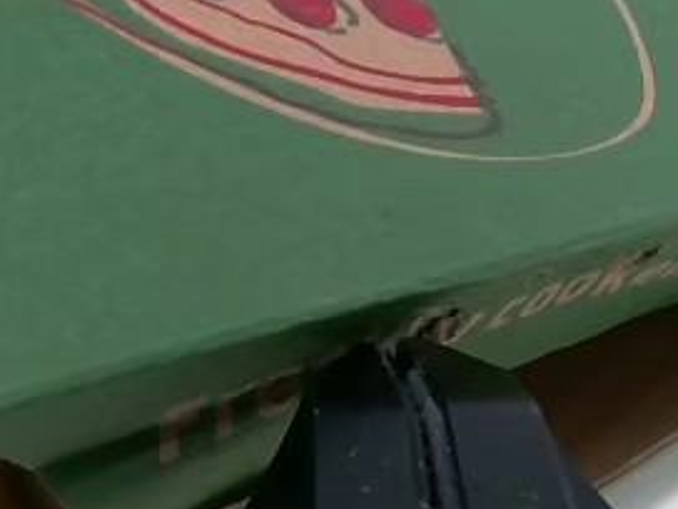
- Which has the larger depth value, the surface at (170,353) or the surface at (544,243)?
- The surface at (544,243).
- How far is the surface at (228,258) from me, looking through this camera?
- 7.7 cm.
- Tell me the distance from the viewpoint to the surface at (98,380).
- 6.7 cm.
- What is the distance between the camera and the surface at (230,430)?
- 9.2 cm.
